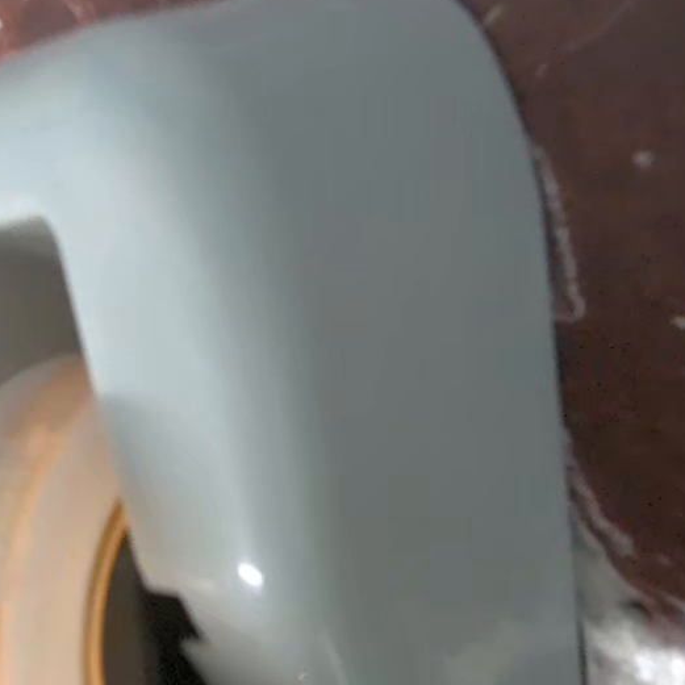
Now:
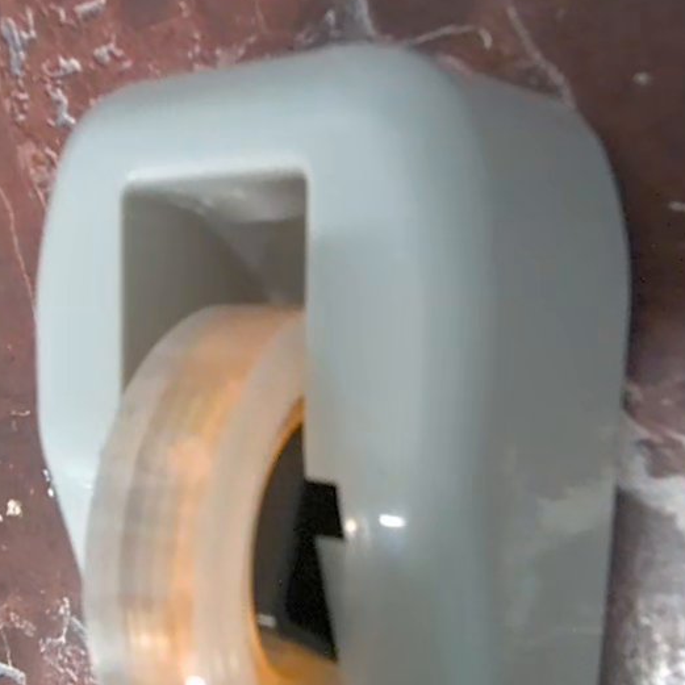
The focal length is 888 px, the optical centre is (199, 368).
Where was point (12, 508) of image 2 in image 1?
out of view
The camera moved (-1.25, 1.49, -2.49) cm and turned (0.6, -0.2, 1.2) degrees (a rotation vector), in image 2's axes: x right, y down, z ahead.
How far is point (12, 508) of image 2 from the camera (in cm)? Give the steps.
Match in image 1: out of view, so can't triangulate
Depth ≈ 20.7 cm
